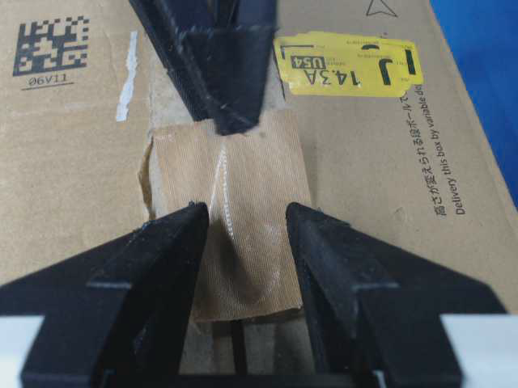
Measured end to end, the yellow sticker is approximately 5.7 centimetres.
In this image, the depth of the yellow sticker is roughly 20.8 centimetres.
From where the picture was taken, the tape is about 16.1 centimetres away.
